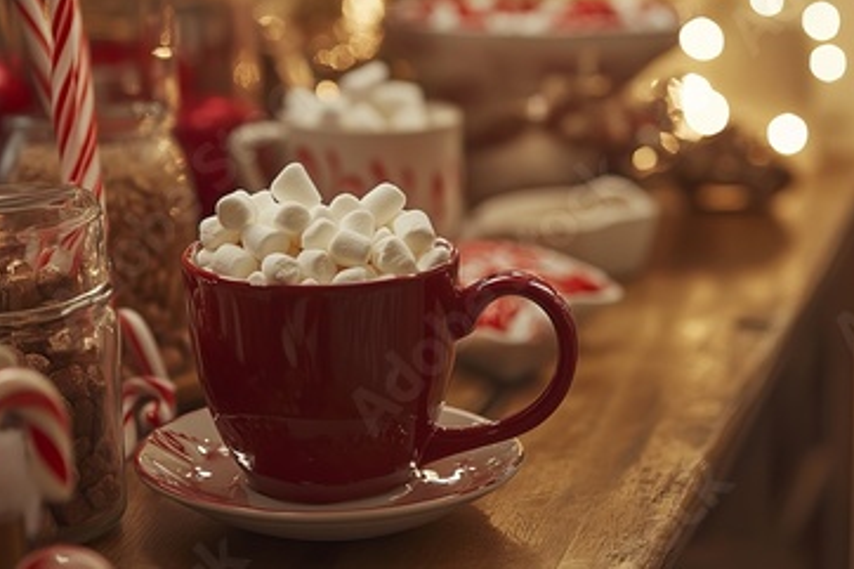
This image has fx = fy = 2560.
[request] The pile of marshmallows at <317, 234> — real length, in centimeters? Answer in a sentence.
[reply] The span of the pile of marshmallows at <317, 234> along its longest direction is 8.6 cm.
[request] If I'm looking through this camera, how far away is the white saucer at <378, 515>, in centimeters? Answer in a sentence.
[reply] The white saucer at <378, 515> is at a depth of 87.9 cm.
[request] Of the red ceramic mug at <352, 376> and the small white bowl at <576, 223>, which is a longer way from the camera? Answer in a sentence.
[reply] Of the red ceramic mug at <352, 376> and the small white bowl at <576, 223>, the camera is farther from the small white bowl.
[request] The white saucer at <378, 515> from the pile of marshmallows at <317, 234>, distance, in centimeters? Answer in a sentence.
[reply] Taking depth into account, the white saucer at <378, 515> and the pile of marshmallows at <317, 234> are 9.9 cm apart.
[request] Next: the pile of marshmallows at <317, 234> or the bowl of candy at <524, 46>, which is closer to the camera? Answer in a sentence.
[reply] Of the bowl of candy at <524, 46> and the pile of marshmallows at <317, 234>, the one nearer the lens is the pile of marshmallows.
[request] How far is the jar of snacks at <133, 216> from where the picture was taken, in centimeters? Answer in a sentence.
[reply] The jar of snacks at <133, 216> sits 104.7 cm from the camera.
